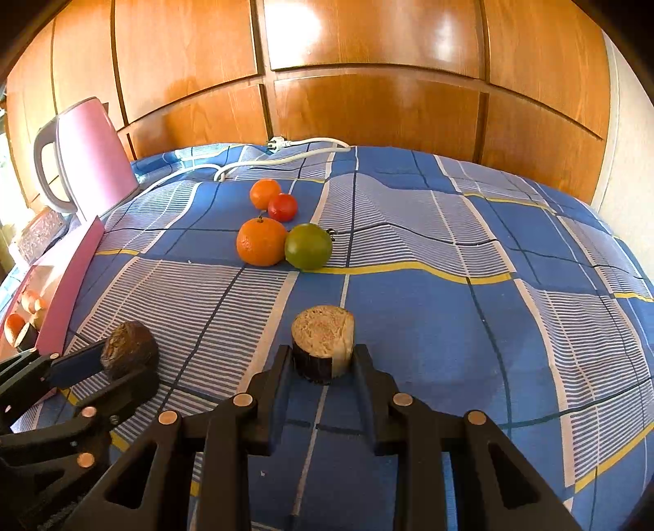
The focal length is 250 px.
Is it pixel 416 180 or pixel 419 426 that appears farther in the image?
pixel 416 180

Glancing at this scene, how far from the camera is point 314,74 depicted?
0.31 m

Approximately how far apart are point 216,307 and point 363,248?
0.12 metres

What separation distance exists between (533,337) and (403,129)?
1.280 feet

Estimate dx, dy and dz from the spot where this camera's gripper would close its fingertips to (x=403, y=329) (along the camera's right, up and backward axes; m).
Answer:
(0.045, 0.012, -0.005)

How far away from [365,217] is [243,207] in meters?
0.13

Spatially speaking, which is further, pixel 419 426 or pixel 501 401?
pixel 501 401

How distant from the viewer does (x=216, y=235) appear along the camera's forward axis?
0.22 meters

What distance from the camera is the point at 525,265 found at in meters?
0.16

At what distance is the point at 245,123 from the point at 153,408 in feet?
1.55

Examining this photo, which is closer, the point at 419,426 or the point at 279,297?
the point at 419,426

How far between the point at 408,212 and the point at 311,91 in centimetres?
29.9

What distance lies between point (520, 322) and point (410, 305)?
0.08 meters

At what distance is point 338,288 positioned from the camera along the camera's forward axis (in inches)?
6.45

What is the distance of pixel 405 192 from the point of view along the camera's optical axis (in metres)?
0.26

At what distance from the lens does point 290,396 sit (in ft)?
0.35

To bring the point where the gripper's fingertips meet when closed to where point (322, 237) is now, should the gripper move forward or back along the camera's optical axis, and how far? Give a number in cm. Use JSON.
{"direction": "forward", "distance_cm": 3.8}

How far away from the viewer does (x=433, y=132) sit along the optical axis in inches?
13.74

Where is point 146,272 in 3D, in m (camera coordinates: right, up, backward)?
(-0.160, 0.012, -0.190)

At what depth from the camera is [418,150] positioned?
0.38 m

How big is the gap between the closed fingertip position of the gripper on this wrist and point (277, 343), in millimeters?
26

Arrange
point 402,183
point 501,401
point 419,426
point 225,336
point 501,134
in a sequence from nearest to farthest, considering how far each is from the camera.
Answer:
point 419,426
point 501,401
point 225,336
point 402,183
point 501,134

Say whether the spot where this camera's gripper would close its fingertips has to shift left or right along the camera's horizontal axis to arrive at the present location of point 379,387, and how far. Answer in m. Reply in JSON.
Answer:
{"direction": "right", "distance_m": 0.020}

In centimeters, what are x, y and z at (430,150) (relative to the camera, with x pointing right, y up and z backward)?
(19.6, 24.2, -37.4)

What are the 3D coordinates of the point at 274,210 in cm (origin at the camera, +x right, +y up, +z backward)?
(-4.4, 7.0, -22.4)

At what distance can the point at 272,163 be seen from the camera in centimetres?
26.7

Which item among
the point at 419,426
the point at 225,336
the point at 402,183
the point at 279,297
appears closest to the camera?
the point at 419,426
